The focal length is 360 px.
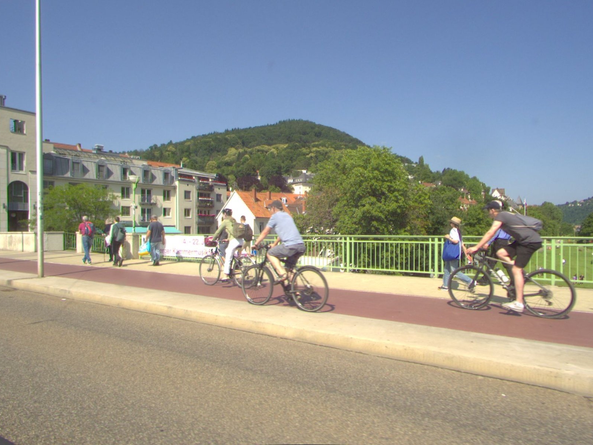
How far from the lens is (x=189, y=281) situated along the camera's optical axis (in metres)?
9.24

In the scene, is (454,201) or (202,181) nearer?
(454,201)

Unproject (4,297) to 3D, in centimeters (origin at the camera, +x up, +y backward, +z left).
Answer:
(-165, -848, 671)

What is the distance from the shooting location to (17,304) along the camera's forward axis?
301 inches

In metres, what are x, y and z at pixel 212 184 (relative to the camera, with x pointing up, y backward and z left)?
(6.24, -63.14, 14.48)

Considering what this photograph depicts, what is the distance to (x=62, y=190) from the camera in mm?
39483

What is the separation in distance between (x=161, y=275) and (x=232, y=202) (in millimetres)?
45209

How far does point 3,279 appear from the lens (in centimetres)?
1053

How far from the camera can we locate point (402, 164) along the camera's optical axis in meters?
36.6

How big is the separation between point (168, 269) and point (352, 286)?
21.8 feet

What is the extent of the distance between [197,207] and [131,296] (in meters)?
55.4

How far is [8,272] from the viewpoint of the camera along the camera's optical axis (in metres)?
11.6

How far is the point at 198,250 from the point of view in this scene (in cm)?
1385

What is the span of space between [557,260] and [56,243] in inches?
944

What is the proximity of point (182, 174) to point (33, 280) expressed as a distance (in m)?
53.0

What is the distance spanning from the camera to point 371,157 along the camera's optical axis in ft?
109

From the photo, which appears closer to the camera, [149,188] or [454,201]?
[149,188]

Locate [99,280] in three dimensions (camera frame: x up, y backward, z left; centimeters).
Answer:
(-146, -956, 513)

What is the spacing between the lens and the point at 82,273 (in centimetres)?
1085

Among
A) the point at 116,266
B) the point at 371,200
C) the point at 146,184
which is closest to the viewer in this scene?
the point at 116,266

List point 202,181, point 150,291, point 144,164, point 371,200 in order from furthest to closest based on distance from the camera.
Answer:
point 202,181 → point 144,164 → point 371,200 → point 150,291

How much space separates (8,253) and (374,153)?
87.8 ft

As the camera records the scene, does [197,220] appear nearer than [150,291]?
No
